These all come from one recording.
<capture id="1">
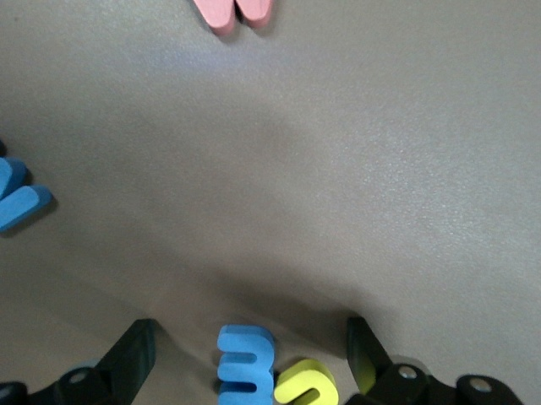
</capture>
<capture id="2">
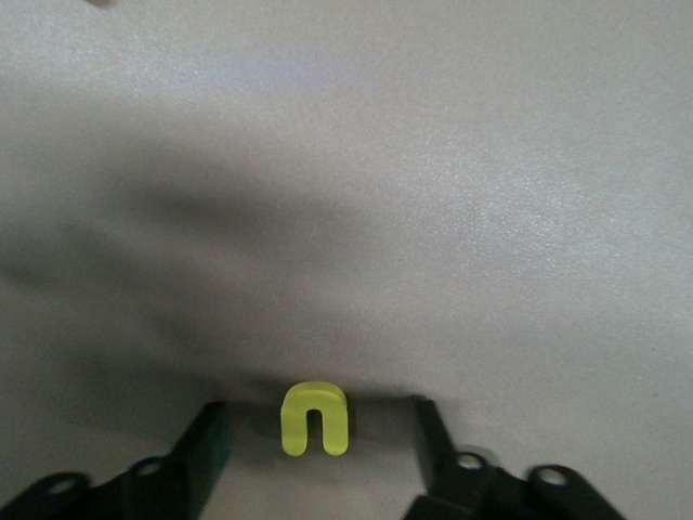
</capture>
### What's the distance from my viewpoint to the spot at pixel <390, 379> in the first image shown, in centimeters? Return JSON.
{"estimate_cm": 10.0}

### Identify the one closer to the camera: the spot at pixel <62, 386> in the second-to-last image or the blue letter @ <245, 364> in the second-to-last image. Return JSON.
{"estimate": "spot at pixel <62, 386> in the second-to-last image"}

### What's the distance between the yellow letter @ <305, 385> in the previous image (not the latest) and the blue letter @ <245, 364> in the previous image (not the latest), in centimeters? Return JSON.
{"estimate_cm": 2.7}

